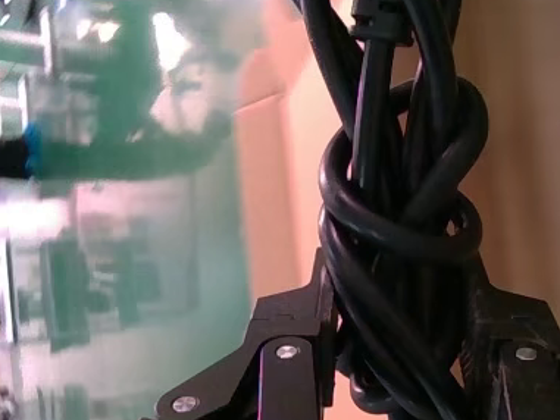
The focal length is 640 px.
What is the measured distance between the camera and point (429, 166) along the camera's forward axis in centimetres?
13.9

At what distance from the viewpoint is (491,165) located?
261mm

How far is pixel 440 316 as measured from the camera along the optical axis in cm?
14.2

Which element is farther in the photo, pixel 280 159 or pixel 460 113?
pixel 280 159

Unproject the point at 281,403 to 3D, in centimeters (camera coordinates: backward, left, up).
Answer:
(-10.4, 0.0, -3.2)

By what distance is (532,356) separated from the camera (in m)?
0.114

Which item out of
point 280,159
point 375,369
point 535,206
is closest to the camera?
point 375,369

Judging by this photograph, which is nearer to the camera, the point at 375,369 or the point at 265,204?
the point at 375,369

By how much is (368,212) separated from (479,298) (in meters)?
0.032

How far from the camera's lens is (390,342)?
13.4cm

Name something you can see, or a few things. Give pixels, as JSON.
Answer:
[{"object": "twisted power cord", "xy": [399, 200]}]

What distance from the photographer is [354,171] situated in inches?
5.47

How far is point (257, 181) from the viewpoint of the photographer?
1.360 feet

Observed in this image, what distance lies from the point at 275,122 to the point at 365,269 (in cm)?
27.0

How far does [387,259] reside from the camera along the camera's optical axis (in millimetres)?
138

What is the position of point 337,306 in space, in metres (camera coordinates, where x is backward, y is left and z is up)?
(-0.141, -0.013, -0.021)

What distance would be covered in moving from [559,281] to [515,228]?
1.13 inches
